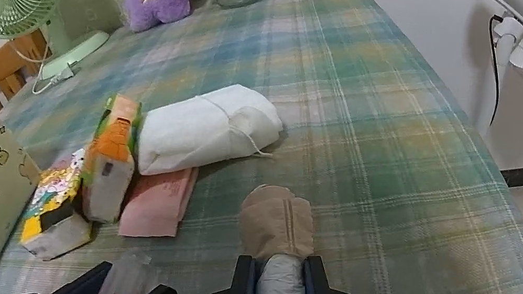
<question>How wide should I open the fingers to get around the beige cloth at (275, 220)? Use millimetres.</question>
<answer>30 millimetres</answer>
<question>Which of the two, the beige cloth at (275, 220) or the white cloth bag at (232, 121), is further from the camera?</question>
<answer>The white cloth bag</answer>
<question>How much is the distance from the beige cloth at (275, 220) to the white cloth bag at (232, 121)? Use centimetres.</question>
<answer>8.2 centimetres</answer>
